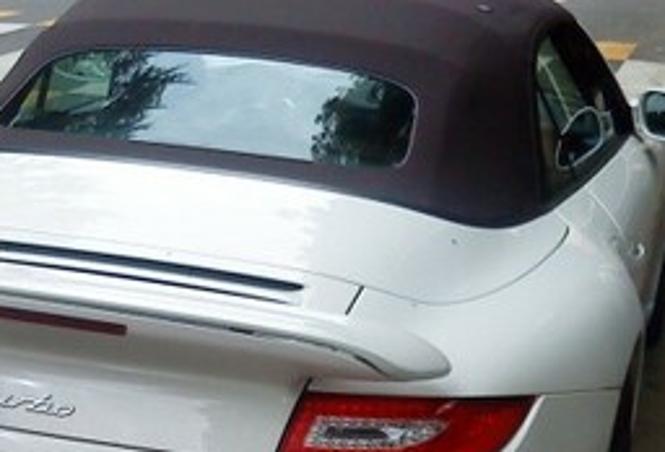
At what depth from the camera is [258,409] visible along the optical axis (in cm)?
321

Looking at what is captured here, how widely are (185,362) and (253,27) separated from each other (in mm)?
1498

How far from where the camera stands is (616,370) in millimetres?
3932

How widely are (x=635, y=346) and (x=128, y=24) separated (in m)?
1.60

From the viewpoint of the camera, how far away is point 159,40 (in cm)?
450

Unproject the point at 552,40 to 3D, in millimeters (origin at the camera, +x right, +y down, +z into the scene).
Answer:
(652, -551, 5132)

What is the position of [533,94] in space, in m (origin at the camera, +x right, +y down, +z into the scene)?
(0.53, -0.34, 4.53)

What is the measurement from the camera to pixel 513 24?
475 cm

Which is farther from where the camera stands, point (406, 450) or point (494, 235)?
point (494, 235)

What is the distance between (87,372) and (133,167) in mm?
876

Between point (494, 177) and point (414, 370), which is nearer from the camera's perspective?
point (414, 370)

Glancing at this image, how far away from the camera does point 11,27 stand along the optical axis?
16.4 metres

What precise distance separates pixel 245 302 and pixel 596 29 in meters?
13.5

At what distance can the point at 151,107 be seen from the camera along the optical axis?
4337mm

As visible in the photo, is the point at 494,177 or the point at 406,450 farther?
the point at 494,177

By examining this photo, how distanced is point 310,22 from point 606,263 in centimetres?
101

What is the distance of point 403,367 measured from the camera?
3.17 meters

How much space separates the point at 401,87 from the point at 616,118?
1550mm

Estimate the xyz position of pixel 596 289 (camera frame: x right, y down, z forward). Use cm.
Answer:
(63, 15, 406)

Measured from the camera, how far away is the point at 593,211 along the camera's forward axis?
15.1 feet

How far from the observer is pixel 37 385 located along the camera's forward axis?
3.27m
